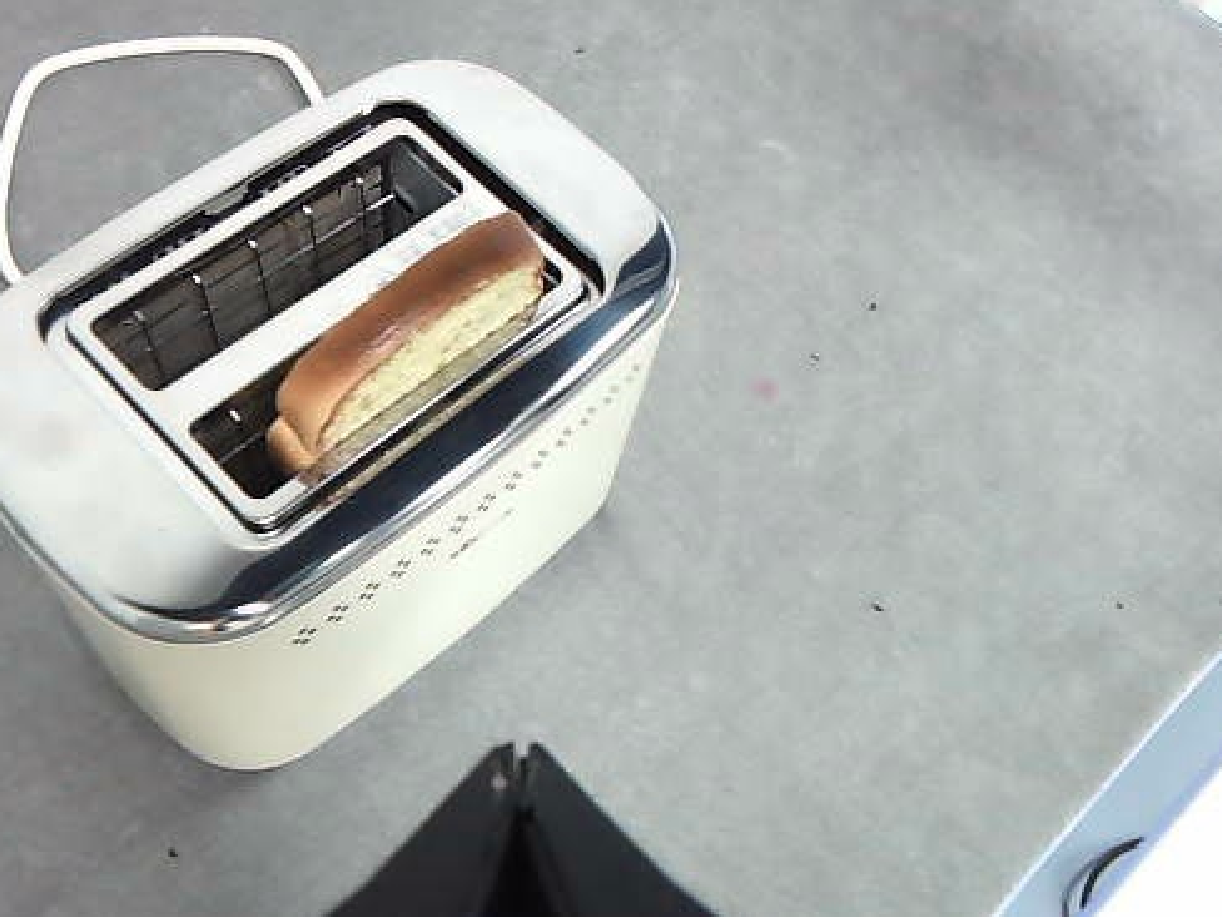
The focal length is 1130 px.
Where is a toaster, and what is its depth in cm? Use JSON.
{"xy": [256, 600], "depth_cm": 34.3}
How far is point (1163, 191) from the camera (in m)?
0.70
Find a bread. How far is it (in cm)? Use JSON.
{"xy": [474, 289], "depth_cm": 36.1}
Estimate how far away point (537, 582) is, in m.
0.55
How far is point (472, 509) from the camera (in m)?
0.40
